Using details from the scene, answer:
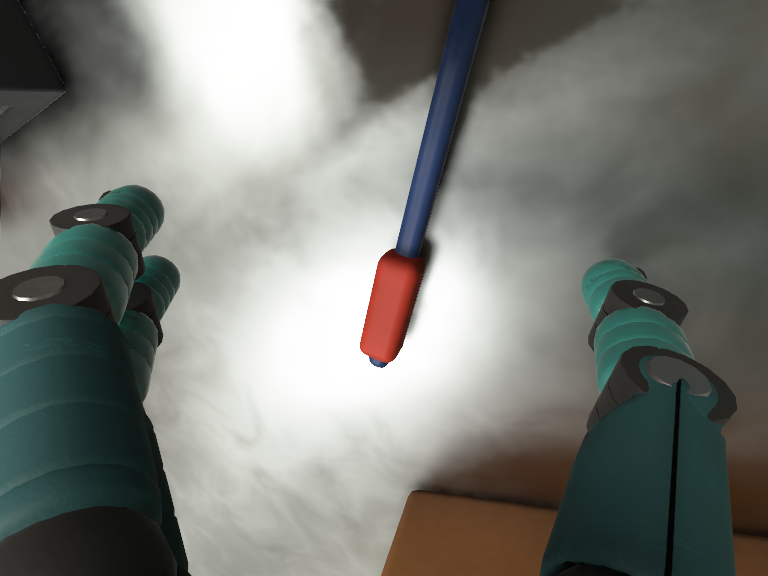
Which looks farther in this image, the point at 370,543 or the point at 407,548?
the point at 370,543

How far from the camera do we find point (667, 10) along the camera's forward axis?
11.3 cm

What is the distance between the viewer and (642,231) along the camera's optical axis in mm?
137

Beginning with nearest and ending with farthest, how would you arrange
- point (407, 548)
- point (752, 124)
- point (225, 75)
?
point (752, 124) → point (225, 75) → point (407, 548)

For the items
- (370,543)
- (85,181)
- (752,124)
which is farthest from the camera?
(370,543)

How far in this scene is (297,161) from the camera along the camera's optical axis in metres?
0.171

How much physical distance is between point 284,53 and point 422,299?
4.44 inches

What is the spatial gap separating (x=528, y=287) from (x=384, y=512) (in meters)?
0.171

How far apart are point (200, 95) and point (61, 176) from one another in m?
0.114

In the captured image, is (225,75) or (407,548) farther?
(407,548)

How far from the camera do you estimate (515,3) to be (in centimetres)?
12.4

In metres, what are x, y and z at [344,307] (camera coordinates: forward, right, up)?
(0.193, -0.019, -0.009)

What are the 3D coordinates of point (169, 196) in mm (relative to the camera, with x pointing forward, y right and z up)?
(203, -109, 46)

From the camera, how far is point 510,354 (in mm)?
173

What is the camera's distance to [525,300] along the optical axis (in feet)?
0.528

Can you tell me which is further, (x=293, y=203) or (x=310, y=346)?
(x=310, y=346)

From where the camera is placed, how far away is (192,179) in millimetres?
194

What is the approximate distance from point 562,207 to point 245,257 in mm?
146

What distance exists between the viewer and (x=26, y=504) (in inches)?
1.51

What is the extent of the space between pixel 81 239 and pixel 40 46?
0.180 meters

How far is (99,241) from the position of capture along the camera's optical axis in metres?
0.086

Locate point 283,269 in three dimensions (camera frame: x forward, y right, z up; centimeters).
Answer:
(19.6, -4.9, 0.9)

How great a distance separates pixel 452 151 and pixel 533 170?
30 mm
